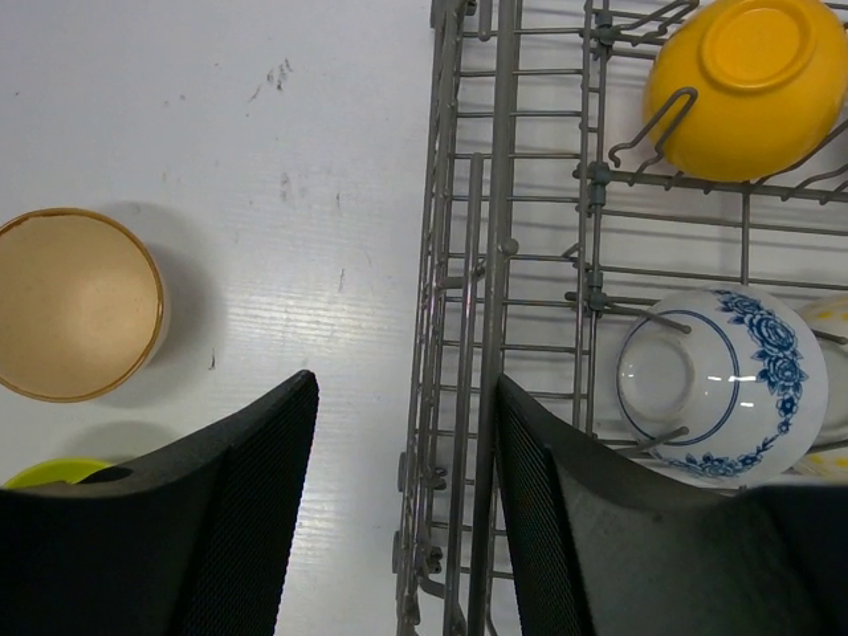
(1) Figure out the distance from the fingertips to the tan bowl at (x=73, y=304).
Solution: 30.3 cm
